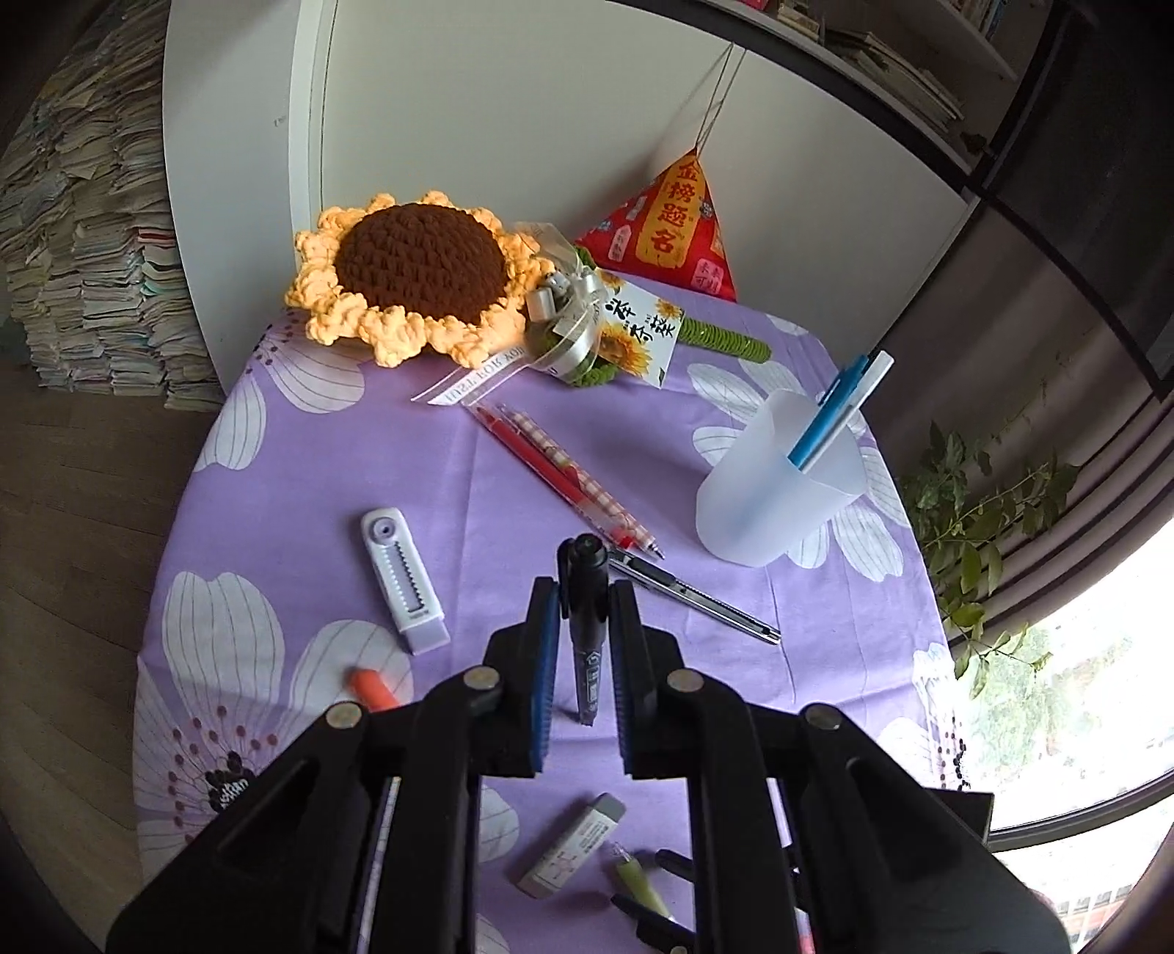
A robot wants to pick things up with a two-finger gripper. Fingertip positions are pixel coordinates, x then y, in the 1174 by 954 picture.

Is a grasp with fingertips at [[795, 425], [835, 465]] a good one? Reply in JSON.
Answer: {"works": false, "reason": "misses"}

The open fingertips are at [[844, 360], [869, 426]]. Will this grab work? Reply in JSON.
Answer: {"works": true}

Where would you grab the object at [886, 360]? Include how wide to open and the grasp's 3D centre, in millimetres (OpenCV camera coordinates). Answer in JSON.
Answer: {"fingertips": [[759, 389], [868, 503]], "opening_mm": 90, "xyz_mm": [125, -19, 227]}

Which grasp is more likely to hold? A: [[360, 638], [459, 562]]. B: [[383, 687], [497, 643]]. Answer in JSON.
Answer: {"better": "A", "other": "misses"}

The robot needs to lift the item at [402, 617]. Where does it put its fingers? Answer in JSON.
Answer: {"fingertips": [[361, 594], [444, 564]]}

